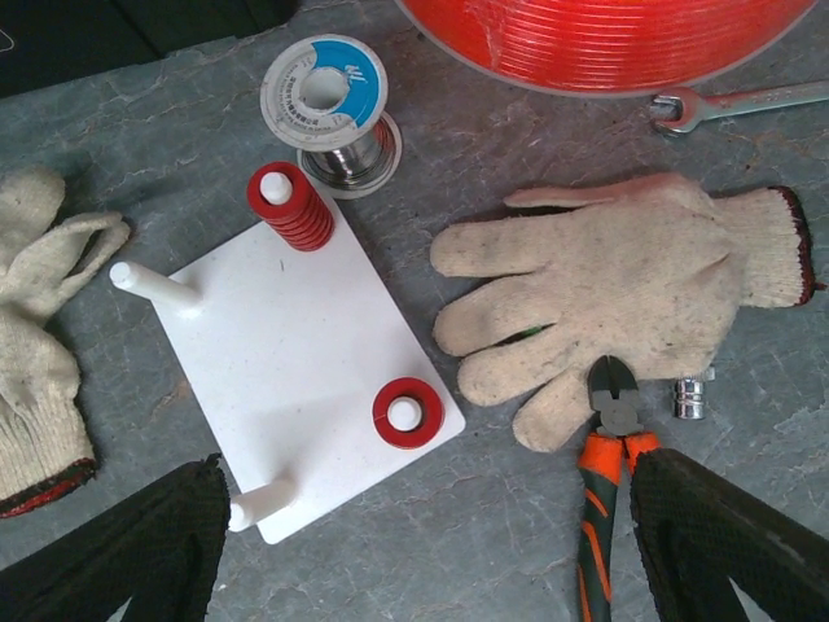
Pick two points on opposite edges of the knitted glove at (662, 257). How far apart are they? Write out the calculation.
Physical size ≈ 19.6 cm
Edge pixels: (469, 354), (792, 193)
Size in pixels = √((792 - 469)² + (354 - 193)²) = 361 px
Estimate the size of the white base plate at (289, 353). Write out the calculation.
Physical size ≈ 15.6 cm
Edge pixels: (224, 245), (369, 486)
Size in pixels = √((369 - 224)² + (486 - 245)²) = 281 px
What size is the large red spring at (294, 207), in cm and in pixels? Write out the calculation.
Physical size ≈ 5.3 cm
Edge pixels: (257, 171), (327, 240)
Size in pixels = √((327 - 257)² + (240 - 171)²) = 98 px
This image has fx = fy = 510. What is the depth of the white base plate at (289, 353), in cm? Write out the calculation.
Distance = focal length · physical size / size in pixels = 510 · 15.6 / 281 = 28.3 cm
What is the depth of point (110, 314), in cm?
30.3
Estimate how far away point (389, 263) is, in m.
0.293
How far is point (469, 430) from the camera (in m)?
0.271
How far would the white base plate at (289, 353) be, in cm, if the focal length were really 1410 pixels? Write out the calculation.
Distance = focal length · physical size / size in pixels = 1410 · 15.6 / 281 = 78.3 cm
